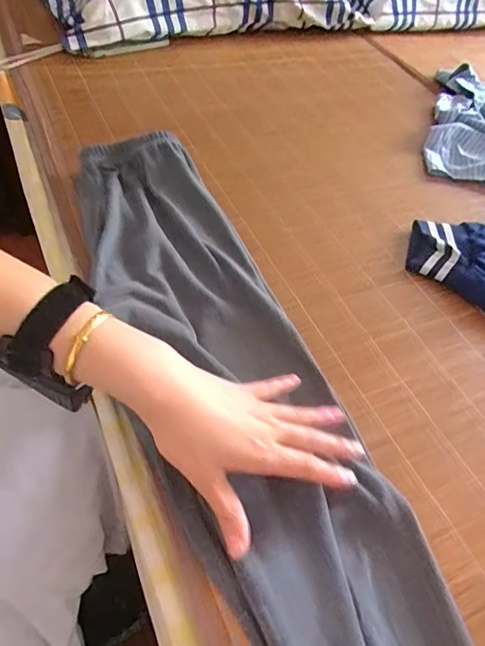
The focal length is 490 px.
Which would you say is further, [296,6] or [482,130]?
[296,6]

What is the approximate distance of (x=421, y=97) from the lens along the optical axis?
87.6 cm

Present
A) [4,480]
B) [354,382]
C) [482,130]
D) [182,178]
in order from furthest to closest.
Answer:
[482,130]
[182,178]
[354,382]
[4,480]

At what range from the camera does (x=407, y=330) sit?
53.1cm

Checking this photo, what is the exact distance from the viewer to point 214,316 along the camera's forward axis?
50.7cm

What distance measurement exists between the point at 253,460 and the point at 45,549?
0.188m

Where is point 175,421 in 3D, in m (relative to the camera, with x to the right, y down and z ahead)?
(-0.046, 0.067, 0.346)

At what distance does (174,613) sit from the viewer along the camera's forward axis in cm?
36.1

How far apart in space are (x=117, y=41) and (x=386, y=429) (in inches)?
32.16

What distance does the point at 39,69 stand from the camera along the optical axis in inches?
31.93

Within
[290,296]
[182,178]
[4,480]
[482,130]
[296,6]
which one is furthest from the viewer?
[296,6]

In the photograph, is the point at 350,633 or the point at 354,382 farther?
the point at 354,382

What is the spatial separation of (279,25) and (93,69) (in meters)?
0.403

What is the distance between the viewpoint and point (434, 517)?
0.404 meters

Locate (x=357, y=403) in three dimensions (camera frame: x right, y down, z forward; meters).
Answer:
(0.110, 0.076, 0.470)

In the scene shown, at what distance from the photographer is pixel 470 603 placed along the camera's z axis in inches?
14.42

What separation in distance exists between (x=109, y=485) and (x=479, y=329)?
41.5 cm

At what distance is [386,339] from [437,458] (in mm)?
132

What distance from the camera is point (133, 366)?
1.098 feet

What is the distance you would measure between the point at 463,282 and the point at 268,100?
48.4 centimetres

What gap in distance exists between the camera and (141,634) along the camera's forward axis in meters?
0.748

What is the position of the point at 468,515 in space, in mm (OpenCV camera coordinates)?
(187, 158, 408)

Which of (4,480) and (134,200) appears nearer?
(4,480)
